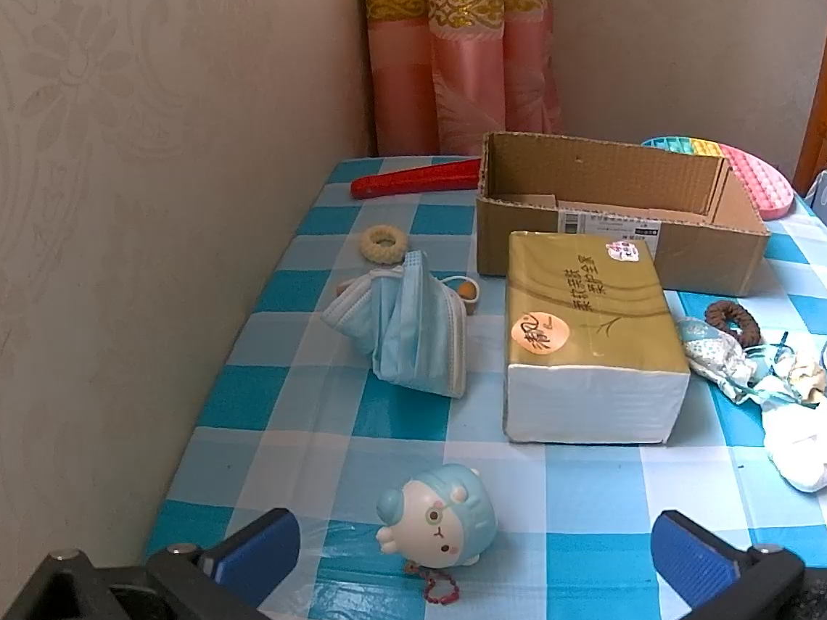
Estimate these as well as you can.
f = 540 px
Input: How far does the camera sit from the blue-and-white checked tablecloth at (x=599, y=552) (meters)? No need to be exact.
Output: 0.26 meters
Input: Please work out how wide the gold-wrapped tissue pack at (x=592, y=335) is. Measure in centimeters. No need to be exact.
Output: 9 centimeters
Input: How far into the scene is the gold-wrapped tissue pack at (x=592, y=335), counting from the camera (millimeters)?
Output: 277 millimeters
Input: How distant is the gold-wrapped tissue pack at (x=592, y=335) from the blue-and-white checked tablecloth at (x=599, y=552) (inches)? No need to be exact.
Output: 4 inches
